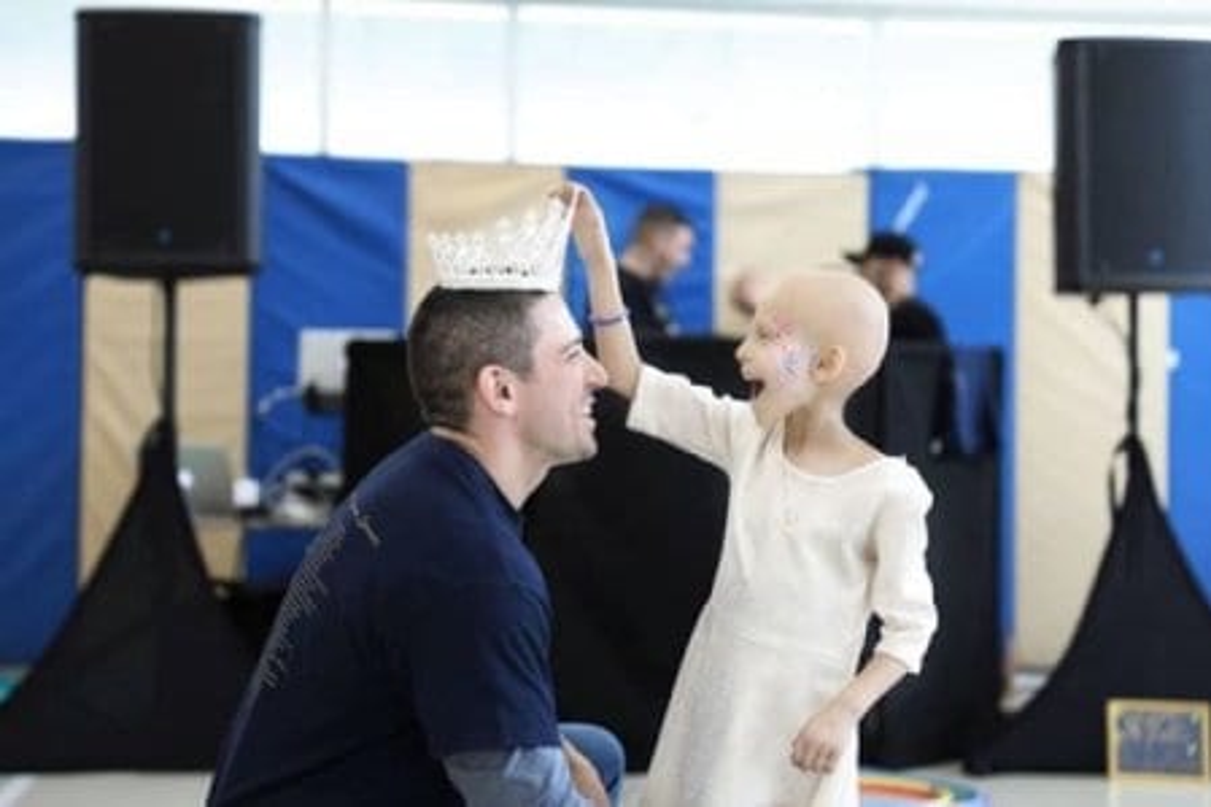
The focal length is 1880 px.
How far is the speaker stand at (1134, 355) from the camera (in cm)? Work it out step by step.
Edge pixels: (1134, 292), (1133, 435)
True size ≈ 35.9 cm
Size in the image = √((1134 − 1133)² + (435 − 292)²) = 143 px
Depth = focal length × true size ÷ size in the image = 1880 × 35.9 ÷ 143 = 472.0 cm
